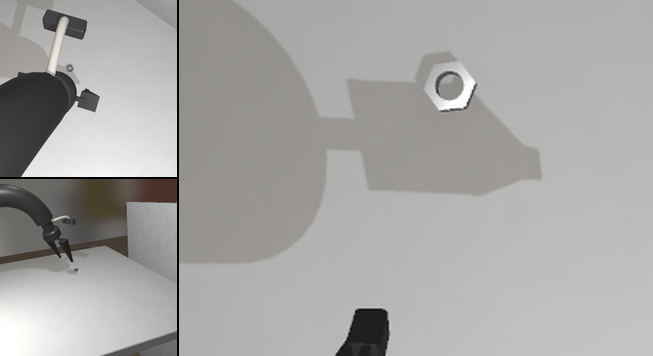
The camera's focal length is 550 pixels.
distance camera the spot at (646, 200)
Tell me briefly.
=> 23.3 cm.
Guess how far the nut near (444, 72) is from the lens. Tell me briefly.
=> About 23.6 cm.
Distance of the spot at (646, 200) relative to the nut near (444, 72)? Tell me briefly.
=> Around 10.4 cm, point to point.
Tell me how far into the scene the spot at (289, 53) sits, measured from the camera. Tell me briefly.
=> Roughly 25.9 cm from the viewpoint.
Guess how far the spot at (461, 246) is from the lens. Tell me briefly.
=> 24.8 cm.
At what distance from the camera does the spot at (418, 49) appear? Answer in a sentence.
=> The camera is 24.8 cm from the spot at (418, 49).
